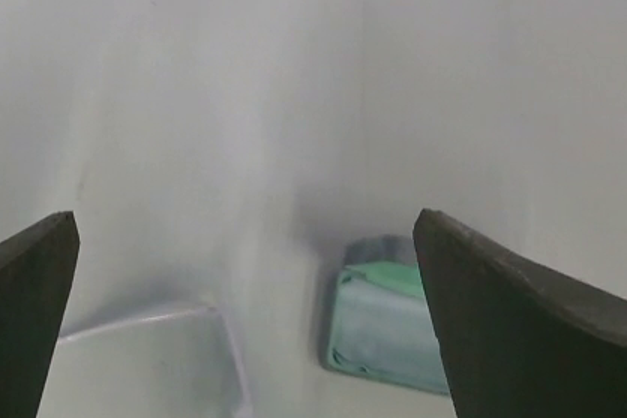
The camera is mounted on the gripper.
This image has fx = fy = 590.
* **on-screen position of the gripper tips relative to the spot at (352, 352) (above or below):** Above.
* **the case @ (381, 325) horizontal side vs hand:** Right.
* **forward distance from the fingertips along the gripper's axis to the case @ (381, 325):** 7.5 cm.
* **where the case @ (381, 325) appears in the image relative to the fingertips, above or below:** Below.
